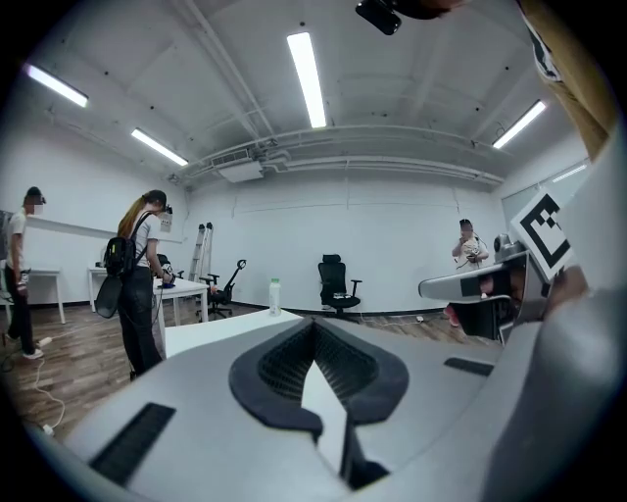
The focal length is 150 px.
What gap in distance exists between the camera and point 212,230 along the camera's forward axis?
129.72 inches

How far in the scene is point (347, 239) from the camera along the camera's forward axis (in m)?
2.752

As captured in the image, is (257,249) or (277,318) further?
(257,249)

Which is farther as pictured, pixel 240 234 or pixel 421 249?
pixel 240 234

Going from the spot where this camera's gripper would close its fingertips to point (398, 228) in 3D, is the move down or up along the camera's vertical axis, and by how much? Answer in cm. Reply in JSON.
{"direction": "up", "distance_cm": 42.3}

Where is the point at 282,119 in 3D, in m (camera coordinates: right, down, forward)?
(-0.537, -2.364, 2.171)

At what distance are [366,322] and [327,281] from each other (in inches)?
38.59

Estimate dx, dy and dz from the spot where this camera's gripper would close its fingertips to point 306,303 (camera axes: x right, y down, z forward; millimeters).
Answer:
(-123, 1032, 2672)

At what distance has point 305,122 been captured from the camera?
7.462ft

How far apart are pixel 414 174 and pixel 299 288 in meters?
3.453

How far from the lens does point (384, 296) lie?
253.5 cm

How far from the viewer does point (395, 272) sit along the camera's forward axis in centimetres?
253.7

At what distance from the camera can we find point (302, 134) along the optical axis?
244.9cm

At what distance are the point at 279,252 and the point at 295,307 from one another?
1.150 meters

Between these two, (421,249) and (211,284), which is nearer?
(421,249)

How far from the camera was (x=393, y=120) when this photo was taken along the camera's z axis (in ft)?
7.116

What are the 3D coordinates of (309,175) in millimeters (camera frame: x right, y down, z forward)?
(-64, -1563, 3010)

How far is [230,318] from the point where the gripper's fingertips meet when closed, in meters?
0.723

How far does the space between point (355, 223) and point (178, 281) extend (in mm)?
2917

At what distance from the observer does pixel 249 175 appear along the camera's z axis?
2.847 meters

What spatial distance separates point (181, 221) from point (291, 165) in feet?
11.466

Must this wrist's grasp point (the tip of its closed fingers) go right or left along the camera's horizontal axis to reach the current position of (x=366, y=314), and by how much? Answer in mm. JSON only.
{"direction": "right", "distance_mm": 1021}

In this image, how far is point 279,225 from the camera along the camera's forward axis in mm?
3007

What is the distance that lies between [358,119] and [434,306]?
3980mm

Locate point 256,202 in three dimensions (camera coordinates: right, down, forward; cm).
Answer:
(-126.8, -103.8, 316.2)
